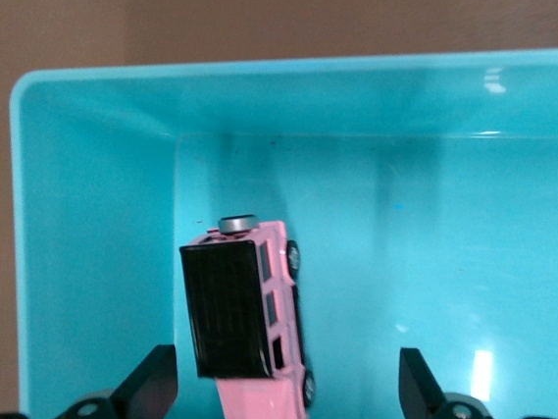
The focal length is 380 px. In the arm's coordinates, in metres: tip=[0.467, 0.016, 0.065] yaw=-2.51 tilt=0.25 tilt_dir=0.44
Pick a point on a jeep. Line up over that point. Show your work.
Jeep: pixel (249, 326)
Spot straight below the gripper: (325, 307)
Gap right in the picture ≈ -0.028 m
Gap up in the picture ≈ 0.003 m
Picture right, in the arm's axes = (cos(yaw), sin(yaw)) = (cos(-2.51), sin(-2.51)) = (-0.807, -0.590)
Picture up, in the arm's axes = (-sin(yaw), cos(yaw)) = (0.590, -0.807)
Move = gap right × picture right + gap up × picture up = -0.028 × (-0.807, -0.590) + 0.003 × (0.590, -0.807) = (0.024, 0.014) m
Target = tip + move = (0.467, 0.016) + (0.024, 0.014) = (0.491, 0.030) m
Length of the move = √(0.024² + 0.014²) = 0.028 m
Lined up to begin with (within 0.02 m)? 0.028 ≥ 0.02, so no
